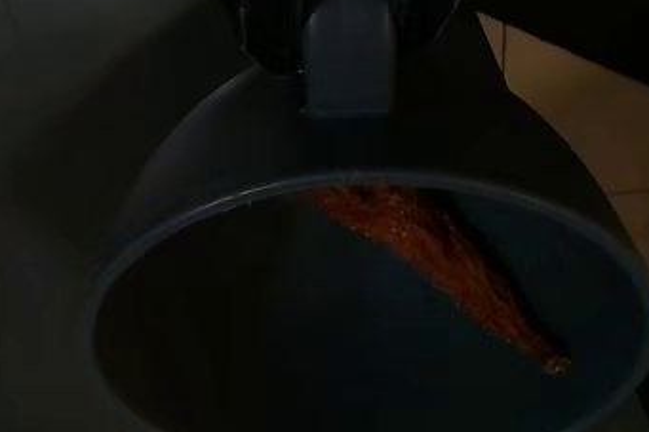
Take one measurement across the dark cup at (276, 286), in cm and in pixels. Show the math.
Actual size ≈ 7.5 cm
Endpoints: (88, 325), (614, 217)
Size in the image = √((614 - 88)² + (325 - 217)²) = 537 px
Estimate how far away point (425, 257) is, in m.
0.14
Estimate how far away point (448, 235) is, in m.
0.14
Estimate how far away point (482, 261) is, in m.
0.14
